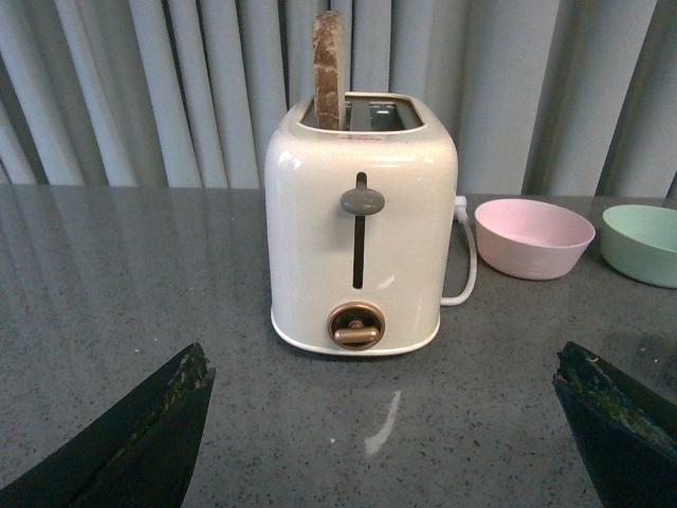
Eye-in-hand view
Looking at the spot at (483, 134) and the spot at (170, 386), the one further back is the spot at (483, 134).
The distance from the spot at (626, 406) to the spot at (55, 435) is 30.2 centimetres.
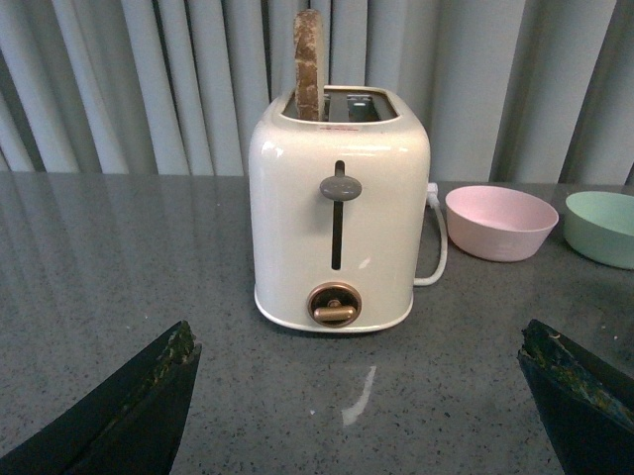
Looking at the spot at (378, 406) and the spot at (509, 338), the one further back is the spot at (509, 338).
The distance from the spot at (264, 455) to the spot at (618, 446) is 20.2 centimetres.
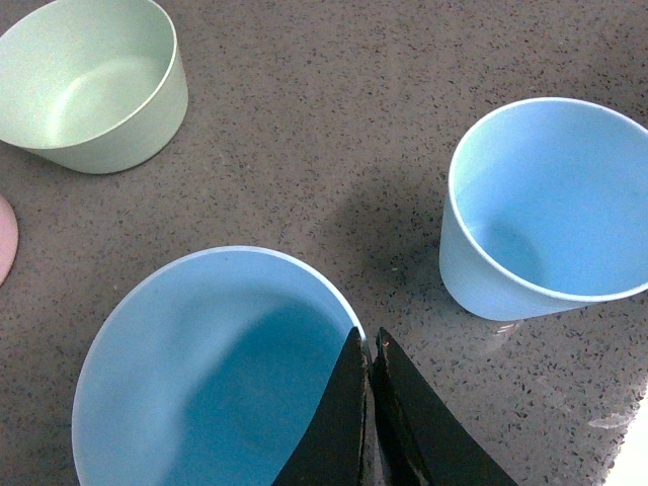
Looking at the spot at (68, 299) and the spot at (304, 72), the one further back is the spot at (304, 72).
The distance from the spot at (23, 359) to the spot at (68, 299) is 3.8 centimetres.
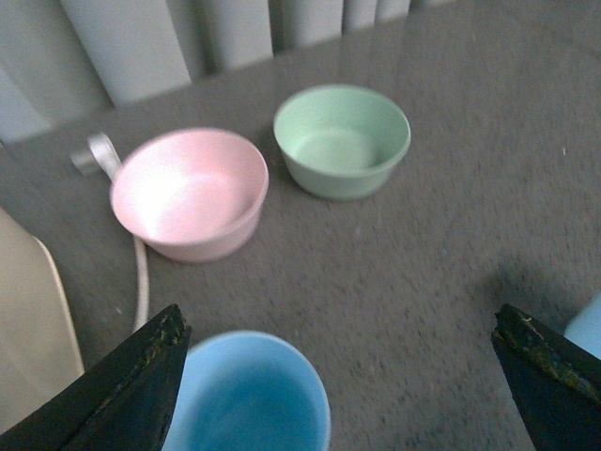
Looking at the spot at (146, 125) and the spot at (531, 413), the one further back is the spot at (146, 125).
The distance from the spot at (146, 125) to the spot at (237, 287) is 23.2 centimetres.
